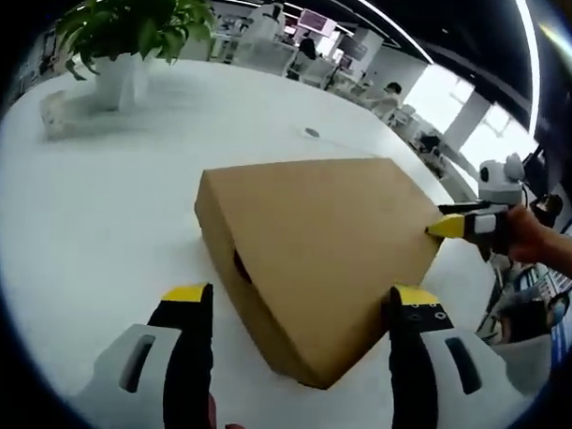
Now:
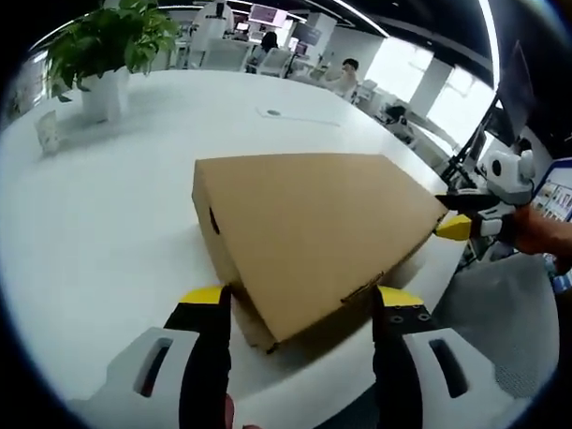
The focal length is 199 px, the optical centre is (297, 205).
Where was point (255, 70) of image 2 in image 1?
[297, 76]
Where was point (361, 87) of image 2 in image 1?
[400, 111]
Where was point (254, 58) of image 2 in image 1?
[295, 63]
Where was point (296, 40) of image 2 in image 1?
[341, 52]
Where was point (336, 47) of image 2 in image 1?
[380, 66]
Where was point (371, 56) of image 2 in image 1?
[413, 81]
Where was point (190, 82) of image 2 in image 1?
[223, 79]
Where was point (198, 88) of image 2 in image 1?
[231, 87]
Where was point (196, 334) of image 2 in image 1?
on the gripper
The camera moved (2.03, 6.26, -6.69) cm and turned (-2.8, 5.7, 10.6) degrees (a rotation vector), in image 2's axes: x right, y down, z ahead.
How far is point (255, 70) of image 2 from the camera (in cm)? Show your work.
In image 1: (297, 76)
Lens distortion: too large to triangulate
Depth ≈ 225.5 cm
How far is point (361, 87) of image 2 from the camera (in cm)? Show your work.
In image 1: (400, 111)
Lens distortion: too large to triangulate
Depth ≈ 414.4 cm
